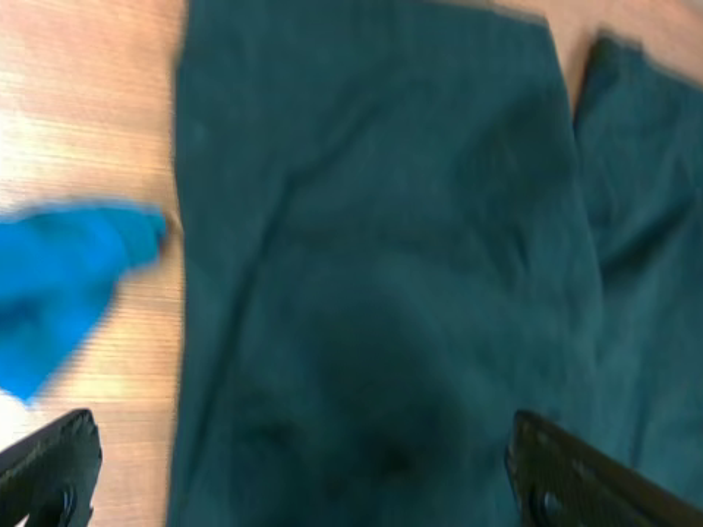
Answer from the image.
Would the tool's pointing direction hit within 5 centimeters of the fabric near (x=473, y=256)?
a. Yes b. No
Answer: b
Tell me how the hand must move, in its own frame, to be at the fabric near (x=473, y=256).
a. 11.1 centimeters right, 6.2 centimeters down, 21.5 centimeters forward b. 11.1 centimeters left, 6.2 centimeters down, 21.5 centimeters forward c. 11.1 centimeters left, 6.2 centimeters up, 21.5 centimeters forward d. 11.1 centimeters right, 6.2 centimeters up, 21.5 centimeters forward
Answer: a
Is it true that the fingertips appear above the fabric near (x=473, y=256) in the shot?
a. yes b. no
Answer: b
